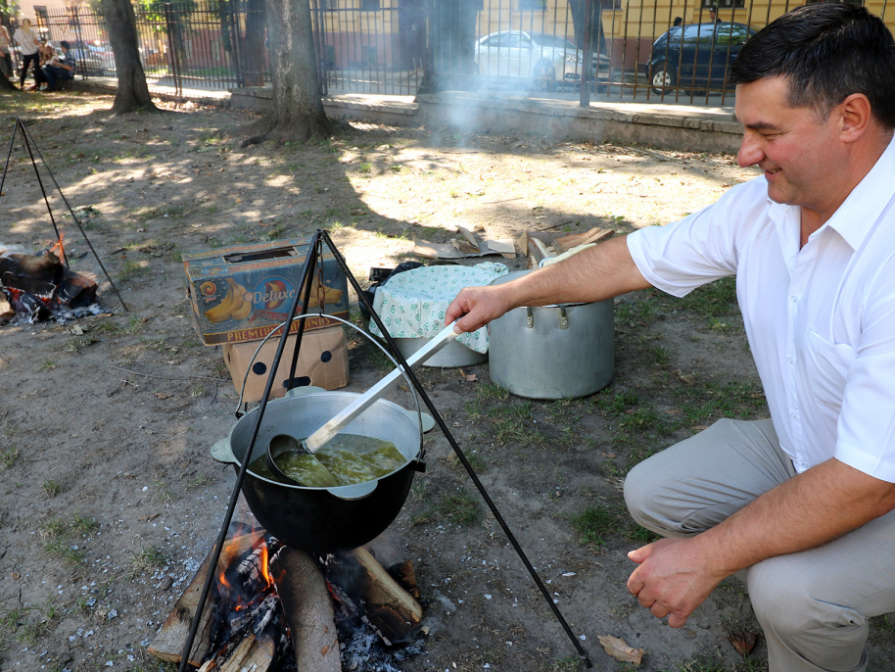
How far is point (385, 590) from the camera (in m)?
2.455
